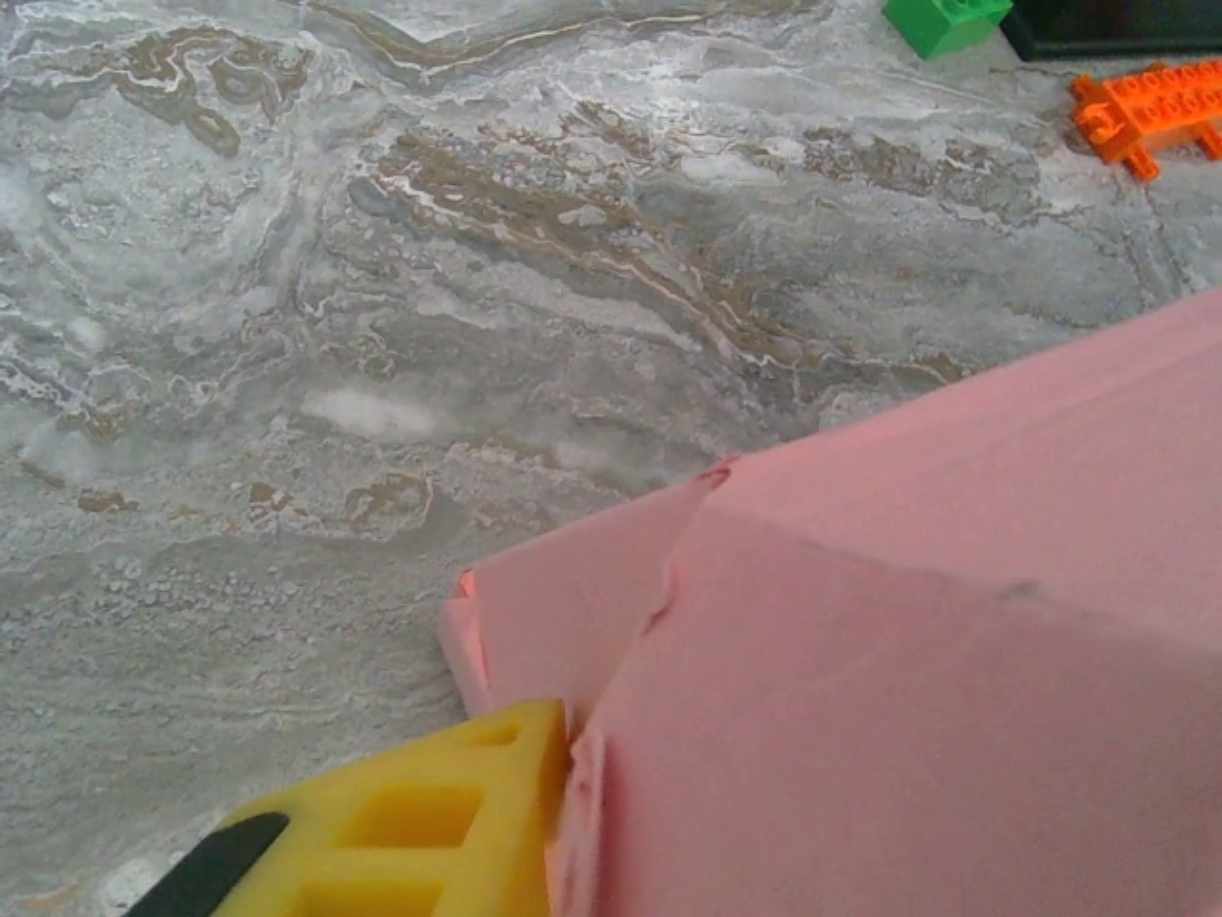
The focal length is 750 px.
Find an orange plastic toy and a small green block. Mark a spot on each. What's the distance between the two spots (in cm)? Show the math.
Orange plastic toy: pixel (1135, 115), depth ≈ 33.1 cm
Small green block: pixel (940, 27), depth ≈ 32.2 cm
Offset across the image ≈ 9.7 cm
Depth offset = 33.1 - 32.2 = 0.9 cm
Straight-line distance = √(offset across the image² + depth offset²) = √(9.7² + 0.9²) = 9.7 cm
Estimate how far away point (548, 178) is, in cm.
24.6
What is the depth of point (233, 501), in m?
0.181
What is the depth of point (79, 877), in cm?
14.6
